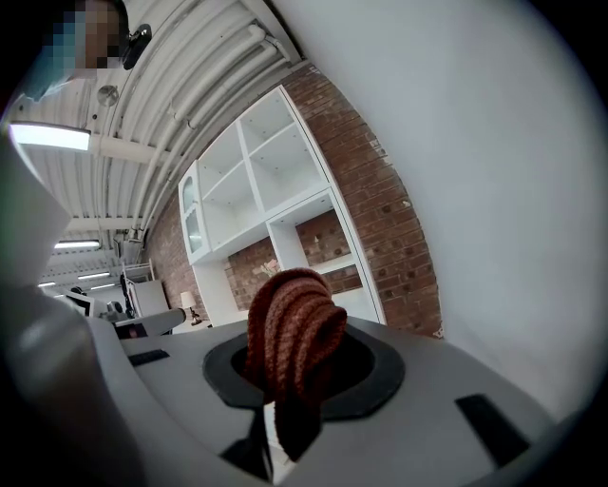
Which object, point x=337, y=135 or point x=228, y=265, has more distance to the camera?

Point x=228, y=265

How far does point x=296, y=288 lie from the point of view of this shot?

Roughly 6.7 cm

How far into the scene is point x=335, y=151, counting from the camera?

Roughly 74.1 cm

